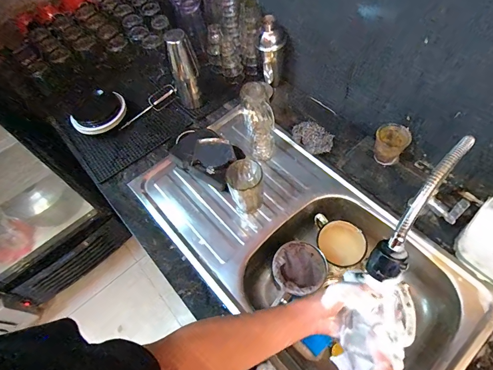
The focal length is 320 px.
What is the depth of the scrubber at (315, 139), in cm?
79.5
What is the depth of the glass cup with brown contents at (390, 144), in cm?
74.4
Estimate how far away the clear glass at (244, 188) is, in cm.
70.9
